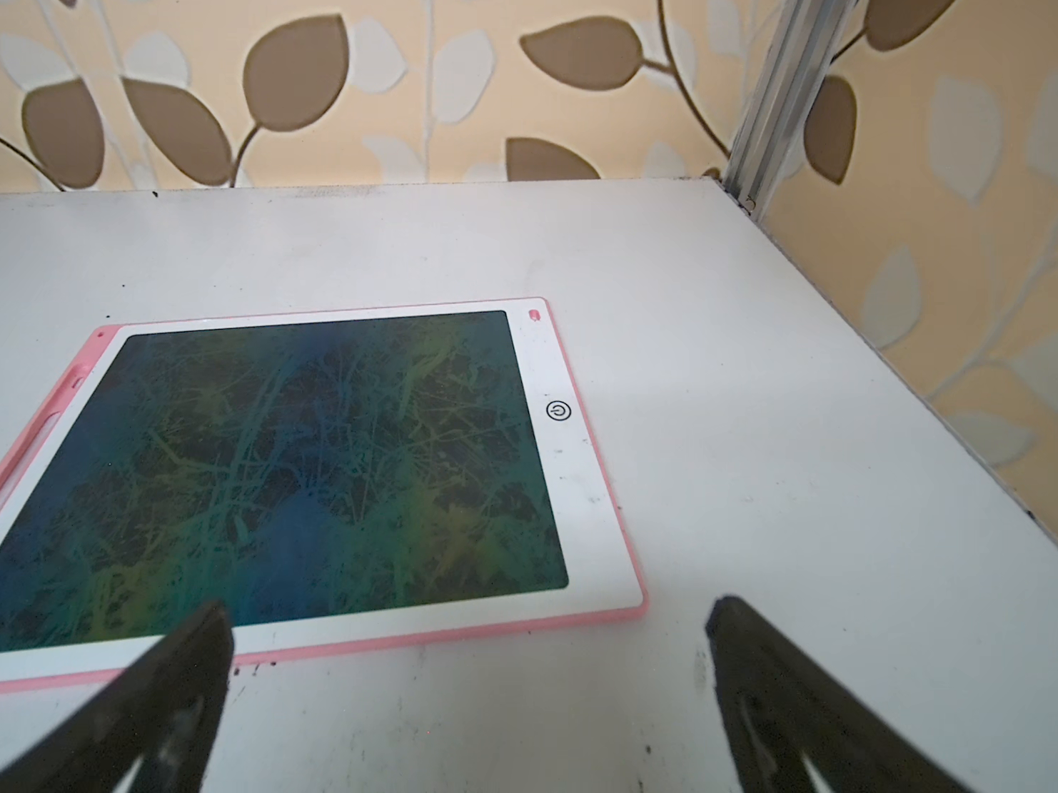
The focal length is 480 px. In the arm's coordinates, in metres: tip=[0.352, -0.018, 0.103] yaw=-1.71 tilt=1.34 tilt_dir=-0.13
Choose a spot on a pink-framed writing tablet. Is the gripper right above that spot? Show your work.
Pink-framed writing tablet: pixel (347, 470)
Spot straight below the gripper: (462, 761)
Gap right in the image ≈ -0.056 m
Gap up in the image ≈ 0.102 m
Image right, in the arm's axes = (cos(yaw), sin(yaw)) = (cos(-1.71), sin(-1.71)) = (-0.139, -0.990)
Image up, in the arm's axes = (-sin(yaw), cos(yaw)) = (0.990, -0.139)
Move = gap right × image right + gap up × image up = -0.056 × (-0.139, -0.990) + 0.102 × (0.990, -0.139) = (0.109, 0.041) m
Target = tip + move = (0.352, -0.018) + (0.109, 0.041) = (0.461, 0.023) m
Distance to move = √(0.109² + 0.041²) = 0.116 m
Lined up (within 0.02 m)? 0.116 ≥ 0.02, so no
